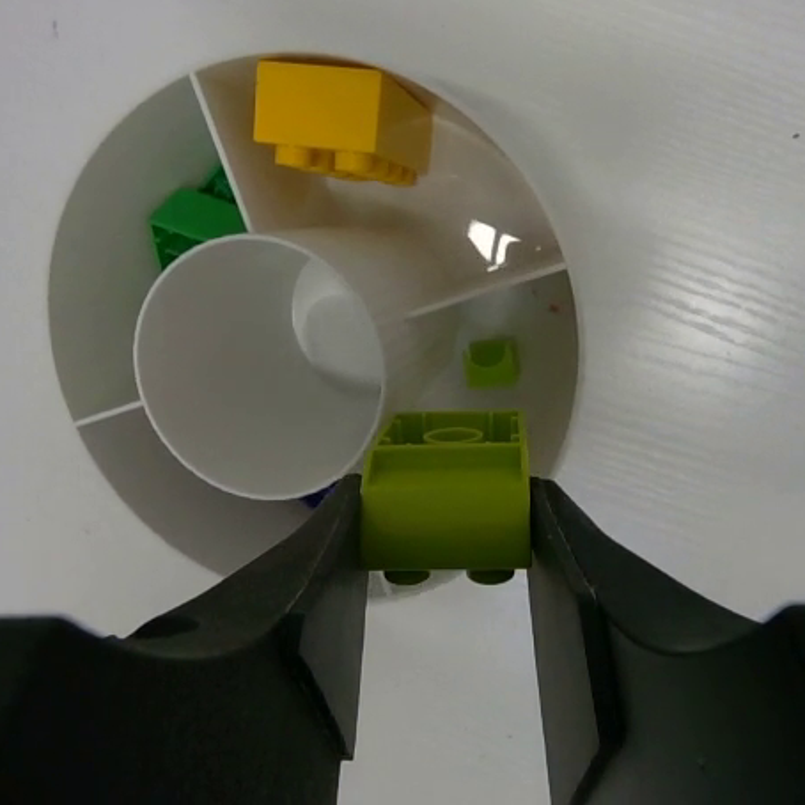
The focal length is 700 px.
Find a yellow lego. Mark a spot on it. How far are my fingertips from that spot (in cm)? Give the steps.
Where the fingertips would meet: pixel (448, 489), depth ≈ 14.9 cm
Yellow lego: pixel (336, 121), depth ≈ 16.8 cm
Ahead = object depth - fingertip depth = 16.8 - 14.9 = 1.9 cm
Right of the fingertips ≈ -2.7 cm
Down from the fingertips ≈ -8.6 cm
Distance = √(ahead² + right² + down²) = √(1.9² + (-2.7)² + (-8.6)²) = 9.2 cm
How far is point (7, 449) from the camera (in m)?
0.315
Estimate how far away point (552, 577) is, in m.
0.104
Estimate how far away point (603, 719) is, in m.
0.070
